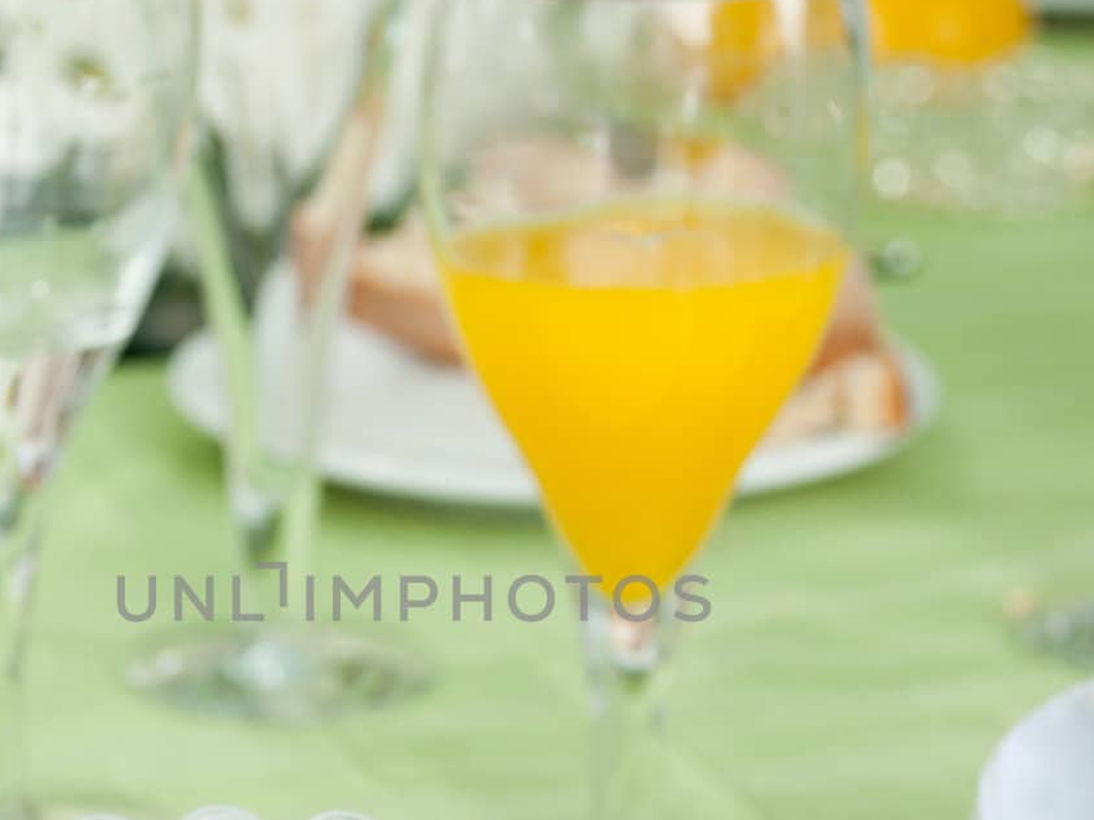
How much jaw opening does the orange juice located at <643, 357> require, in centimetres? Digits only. 5.7
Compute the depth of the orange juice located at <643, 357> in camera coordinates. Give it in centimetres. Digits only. 63.9
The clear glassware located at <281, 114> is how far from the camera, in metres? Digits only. 0.726
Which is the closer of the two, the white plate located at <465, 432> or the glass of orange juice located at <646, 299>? glass of orange juice
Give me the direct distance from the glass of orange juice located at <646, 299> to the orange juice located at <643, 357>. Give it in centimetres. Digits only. 0.9
